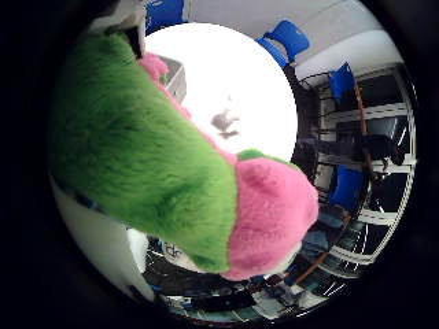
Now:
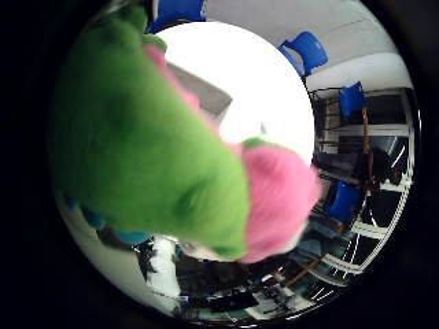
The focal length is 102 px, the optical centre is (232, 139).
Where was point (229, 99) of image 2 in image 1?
[181, 65]
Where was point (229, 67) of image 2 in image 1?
[198, 53]
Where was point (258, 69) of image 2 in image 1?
[225, 52]
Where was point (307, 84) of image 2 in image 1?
[295, 72]
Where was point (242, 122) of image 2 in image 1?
[208, 94]
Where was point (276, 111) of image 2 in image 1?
[245, 84]
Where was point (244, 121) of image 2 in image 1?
[211, 93]
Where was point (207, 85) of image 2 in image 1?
[167, 59]
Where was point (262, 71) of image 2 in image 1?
[229, 54]
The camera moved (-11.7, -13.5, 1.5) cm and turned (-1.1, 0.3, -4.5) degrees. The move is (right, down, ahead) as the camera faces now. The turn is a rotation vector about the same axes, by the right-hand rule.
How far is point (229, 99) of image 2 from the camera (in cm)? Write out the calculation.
Match in image 1: (181, 65)
Lens distortion: too large to triangulate
Depth ≈ 20.0 cm
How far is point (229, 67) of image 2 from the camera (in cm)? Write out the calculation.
Match in image 1: (198, 53)
Lens distortion: too large to triangulate
Depth ≈ 33.8 cm
